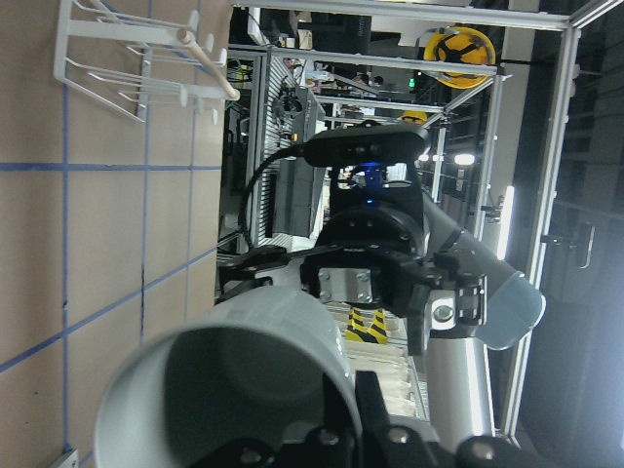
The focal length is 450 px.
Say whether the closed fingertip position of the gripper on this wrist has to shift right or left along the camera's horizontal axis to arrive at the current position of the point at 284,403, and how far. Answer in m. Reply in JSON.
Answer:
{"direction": "left", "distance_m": 0.027}

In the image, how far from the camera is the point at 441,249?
39.6 centimetres

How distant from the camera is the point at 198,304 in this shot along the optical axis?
123.8 centimetres

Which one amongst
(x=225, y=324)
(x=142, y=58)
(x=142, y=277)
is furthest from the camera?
(x=142, y=277)

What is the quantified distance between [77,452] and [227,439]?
665 millimetres

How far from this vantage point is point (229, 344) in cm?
21.4

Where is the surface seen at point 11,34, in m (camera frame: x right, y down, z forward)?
(-0.333, -0.221, 0.493)

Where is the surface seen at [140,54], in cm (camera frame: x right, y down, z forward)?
(-29.4, -30.8, 76.5)

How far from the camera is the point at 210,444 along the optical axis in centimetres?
18.5

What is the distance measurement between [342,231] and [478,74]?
5.393ft

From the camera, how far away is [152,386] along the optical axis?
167 mm

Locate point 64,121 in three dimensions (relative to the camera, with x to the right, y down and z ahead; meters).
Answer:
(-0.333, -0.153, 0.602)

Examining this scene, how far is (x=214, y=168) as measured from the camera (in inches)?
49.11

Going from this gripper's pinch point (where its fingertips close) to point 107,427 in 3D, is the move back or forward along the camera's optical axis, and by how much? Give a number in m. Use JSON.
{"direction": "back", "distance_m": 0.018}

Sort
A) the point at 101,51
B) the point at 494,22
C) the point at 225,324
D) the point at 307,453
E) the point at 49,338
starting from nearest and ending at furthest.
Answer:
1. the point at 307,453
2. the point at 225,324
3. the point at 49,338
4. the point at 101,51
5. the point at 494,22

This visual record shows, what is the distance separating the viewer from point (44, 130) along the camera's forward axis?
1.853 feet

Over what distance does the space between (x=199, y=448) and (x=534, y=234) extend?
3.956ft

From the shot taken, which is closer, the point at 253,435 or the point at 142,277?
the point at 253,435

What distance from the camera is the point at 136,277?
0.861 m

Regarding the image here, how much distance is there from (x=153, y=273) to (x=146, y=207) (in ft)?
0.482

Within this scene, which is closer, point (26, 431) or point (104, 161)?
point (26, 431)

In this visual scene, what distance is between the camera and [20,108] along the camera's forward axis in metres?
0.522

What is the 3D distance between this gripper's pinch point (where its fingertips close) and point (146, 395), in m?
0.073

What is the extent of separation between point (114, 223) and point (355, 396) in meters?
0.711

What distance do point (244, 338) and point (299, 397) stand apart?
38mm

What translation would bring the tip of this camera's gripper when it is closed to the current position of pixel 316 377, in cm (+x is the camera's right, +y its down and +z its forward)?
(-1.2, 1.0, 5.5)
